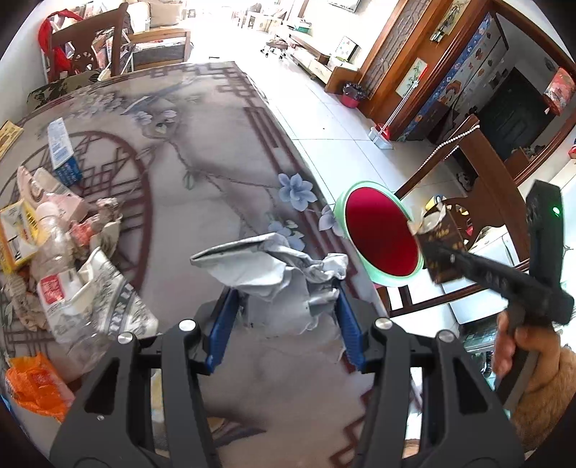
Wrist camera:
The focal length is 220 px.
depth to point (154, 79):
0.371 m
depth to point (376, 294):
0.272 m
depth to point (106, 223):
0.178 m
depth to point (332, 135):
1.753 m
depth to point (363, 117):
2.159 m
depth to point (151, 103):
0.327 m
